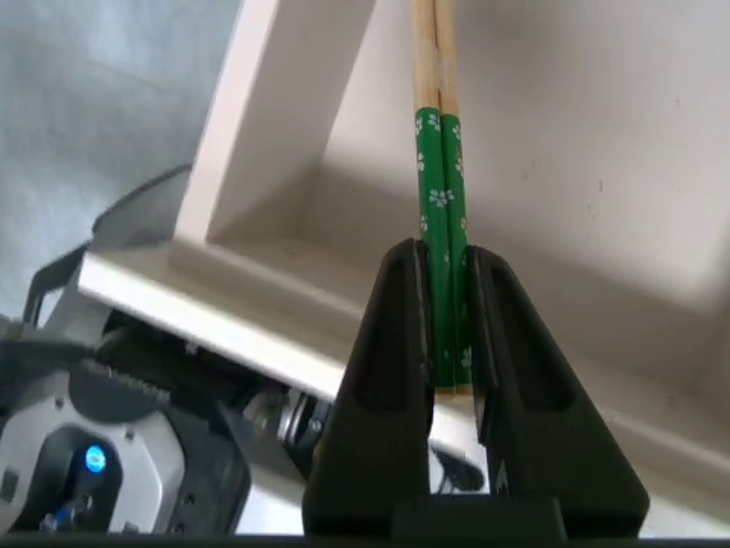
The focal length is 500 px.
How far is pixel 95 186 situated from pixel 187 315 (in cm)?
77.5

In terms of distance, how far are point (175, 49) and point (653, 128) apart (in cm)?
73.9

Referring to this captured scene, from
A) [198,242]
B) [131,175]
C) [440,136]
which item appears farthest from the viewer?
[131,175]

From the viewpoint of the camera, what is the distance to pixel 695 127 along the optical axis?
335 mm

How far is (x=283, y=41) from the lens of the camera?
271 millimetres

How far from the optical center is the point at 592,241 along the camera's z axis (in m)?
0.36

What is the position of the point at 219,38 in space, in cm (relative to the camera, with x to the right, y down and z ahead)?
(-22.7, -37.0, 80.0)

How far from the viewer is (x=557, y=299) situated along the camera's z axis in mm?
369

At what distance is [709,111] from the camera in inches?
13.07

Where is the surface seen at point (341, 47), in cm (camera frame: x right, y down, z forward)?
(-1.6, -15.7, 34.7)

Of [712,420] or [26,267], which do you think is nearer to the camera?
[712,420]

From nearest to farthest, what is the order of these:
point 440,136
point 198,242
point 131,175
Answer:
point 440,136
point 198,242
point 131,175

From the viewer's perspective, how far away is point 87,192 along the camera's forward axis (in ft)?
2.97

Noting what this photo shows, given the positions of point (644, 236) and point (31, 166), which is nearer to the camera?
point (644, 236)

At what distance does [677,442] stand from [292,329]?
19.5 cm

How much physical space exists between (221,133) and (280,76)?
5.0cm

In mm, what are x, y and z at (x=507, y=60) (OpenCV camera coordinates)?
(107, -160, 363)

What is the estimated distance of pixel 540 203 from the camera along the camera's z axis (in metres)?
0.37

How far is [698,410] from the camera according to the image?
11.83 inches

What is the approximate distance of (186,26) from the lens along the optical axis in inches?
31.73

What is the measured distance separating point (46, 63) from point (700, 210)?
98.9 centimetres

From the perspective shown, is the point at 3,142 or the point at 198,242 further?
the point at 3,142
